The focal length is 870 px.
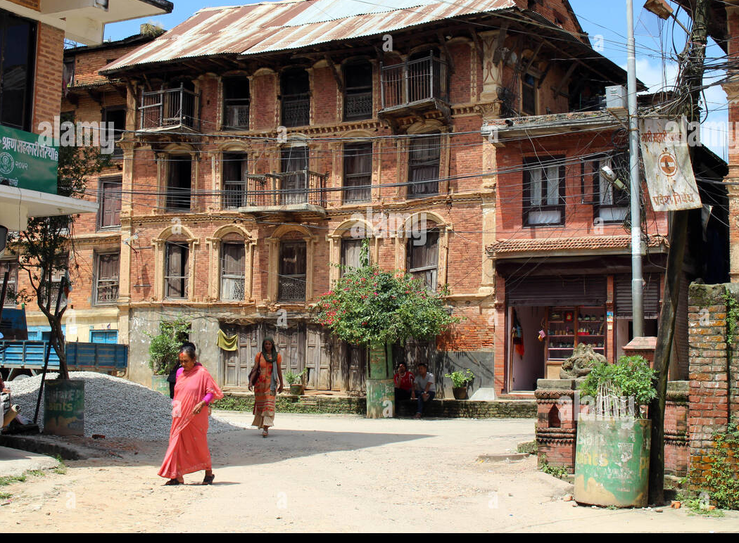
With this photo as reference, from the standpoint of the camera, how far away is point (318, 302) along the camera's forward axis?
29640 millimetres

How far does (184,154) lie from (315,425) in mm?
15299

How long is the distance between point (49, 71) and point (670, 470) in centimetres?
1087

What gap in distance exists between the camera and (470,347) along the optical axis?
85.8ft

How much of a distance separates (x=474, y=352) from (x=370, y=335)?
346 centimetres

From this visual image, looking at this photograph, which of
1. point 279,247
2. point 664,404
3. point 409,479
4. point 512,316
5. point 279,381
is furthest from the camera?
point 279,247

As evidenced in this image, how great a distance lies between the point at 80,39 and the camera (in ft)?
46.3

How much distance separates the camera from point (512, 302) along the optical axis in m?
25.5

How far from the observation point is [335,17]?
3108 cm

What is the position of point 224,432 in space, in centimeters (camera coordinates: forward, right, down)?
(1669, -274, 306)

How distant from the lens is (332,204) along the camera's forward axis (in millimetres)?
29662

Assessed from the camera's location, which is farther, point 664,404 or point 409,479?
point 409,479

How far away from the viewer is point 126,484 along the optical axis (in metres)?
10.3

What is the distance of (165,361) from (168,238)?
462cm

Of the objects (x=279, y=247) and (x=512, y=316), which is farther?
(x=279, y=247)

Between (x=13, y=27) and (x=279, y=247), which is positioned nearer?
(x=13, y=27)

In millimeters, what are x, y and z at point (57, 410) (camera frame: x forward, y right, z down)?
(13797, -4877, 2171)

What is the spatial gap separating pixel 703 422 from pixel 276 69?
78.5 feet

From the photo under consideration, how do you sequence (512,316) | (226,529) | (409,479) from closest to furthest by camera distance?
(226,529)
(409,479)
(512,316)

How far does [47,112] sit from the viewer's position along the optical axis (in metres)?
13.8

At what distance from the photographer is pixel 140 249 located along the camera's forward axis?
3313cm

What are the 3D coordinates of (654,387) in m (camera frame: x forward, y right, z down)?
(9.37, 3.08, 1.25)

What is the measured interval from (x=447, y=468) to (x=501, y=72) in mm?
16985
